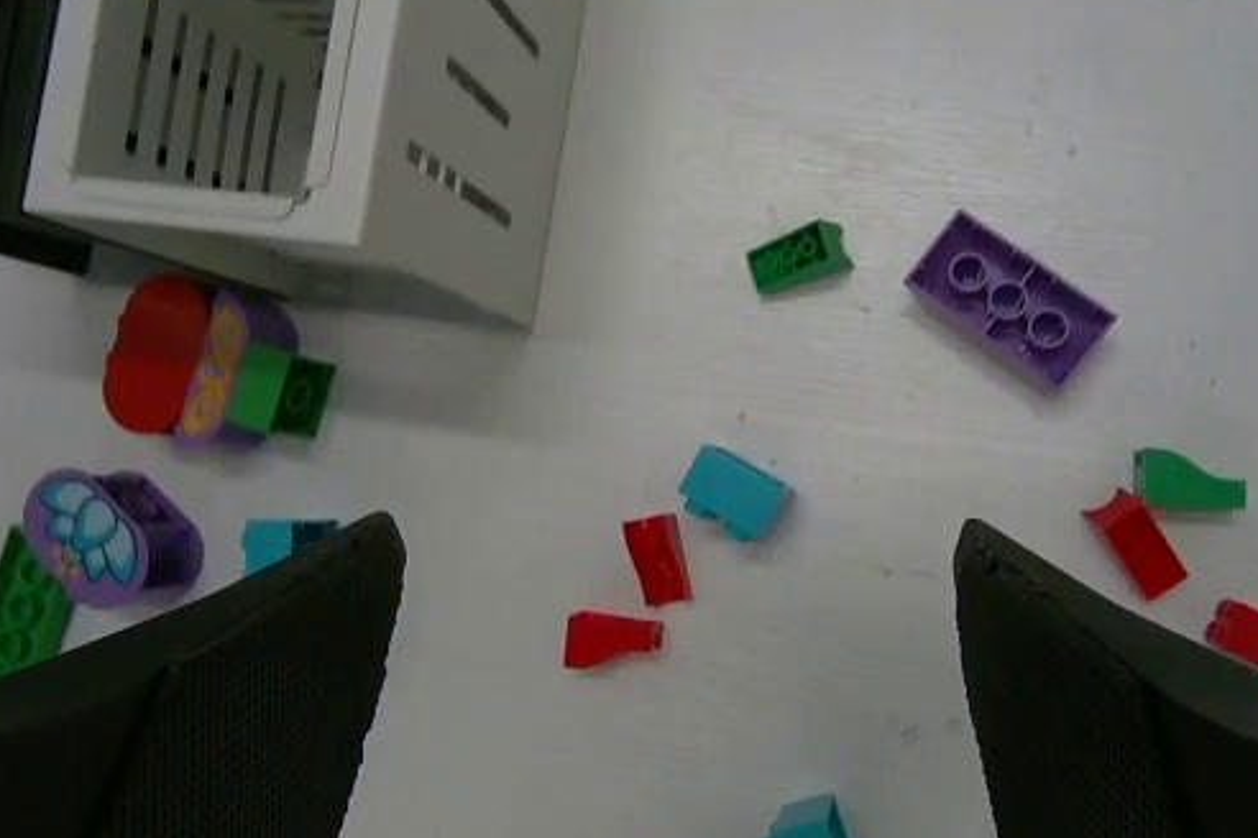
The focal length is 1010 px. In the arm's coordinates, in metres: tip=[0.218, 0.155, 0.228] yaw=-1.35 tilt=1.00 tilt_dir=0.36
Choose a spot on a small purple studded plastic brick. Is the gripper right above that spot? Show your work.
Small purple studded plastic brick: at (975, 277)
Spot straight below the gripper: (828, 537)
Error right in the picture ≈ 0.053 m
Error up in the picture ≈ 0.090 m
Picture right, in the arm's axes = (cos(yaw), sin(yaw)) = (cos(-1.35), sin(-1.35)) = (0.219, -0.976)
Picture up, in the arm's axes = (-sin(yaw), cos(yaw)) = (0.976, 0.219)
Move = error right × picture right + error up × picture up = 0.053 × (0.219, -0.976) + 0.090 × (0.976, 0.219) = (0.099, -0.032) m
New position = tip + move = (0.218, 0.155) + (0.099, -0.032) = (0.317, 0.123) m
Length of the move = √(0.099² + (-0.032)²) = 0.104 m
Lined up (within 0.02 m)? 0.104 ≥ 0.02, so no
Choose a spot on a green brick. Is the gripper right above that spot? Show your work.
Green brick: at (26, 614)
Spot straight below the gripper: (828, 537)
Error right in the picture ≈ -0.334 m
Error up in the picture ≈ -0.037 m
Picture right, in the arm's axes = (cos(yaw), sin(yaw)) = (cos(-1.35), sin(-1.35)) = (0.219, -0.976)
Picture up, in the arm's axes = (-sin(yaw), cos(yaw)) = (0.976, 0.219)
Move = error right × picture right + error up × picture up = -0.334 × (0.219, -0.976) + (-0.037) × (0.976, 0.219) = (-0.109, 0.318) m
New position = tip + move = (0.218, 0.155) + (-0.109, 0.318) = (0.109, 0.473) m
Length of the move = √((-0.109)² + 0.318²) = 0.336 m
Lined up (within 0.02 m)? 0.336 ≥ 0.02, so no
